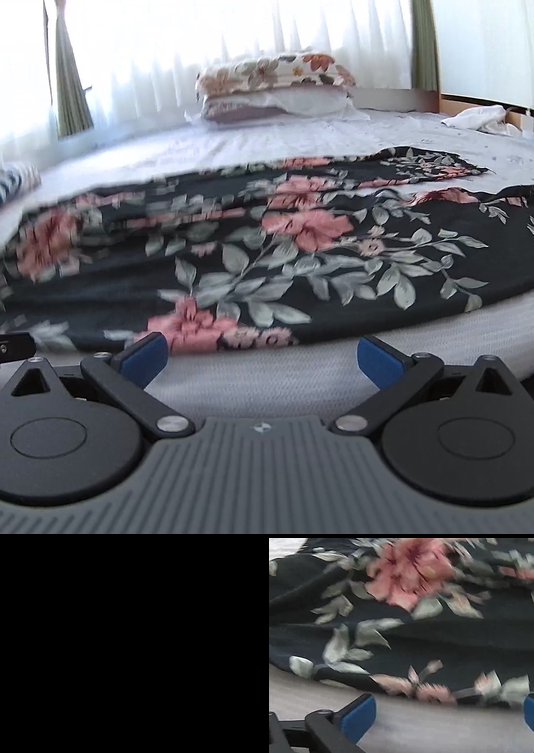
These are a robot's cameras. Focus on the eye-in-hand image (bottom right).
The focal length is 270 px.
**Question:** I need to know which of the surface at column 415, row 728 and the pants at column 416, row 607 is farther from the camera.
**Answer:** the pants at column 416, row 607

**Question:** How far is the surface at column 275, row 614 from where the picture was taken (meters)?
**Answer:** 0.242 meters

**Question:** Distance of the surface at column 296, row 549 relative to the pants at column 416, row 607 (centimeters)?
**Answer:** 28.5 centimeters

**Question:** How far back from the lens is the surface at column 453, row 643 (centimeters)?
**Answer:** 21.5 centimeters

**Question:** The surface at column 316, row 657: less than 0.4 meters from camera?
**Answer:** yes

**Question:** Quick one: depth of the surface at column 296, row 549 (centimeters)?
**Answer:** 41.5 centimeters

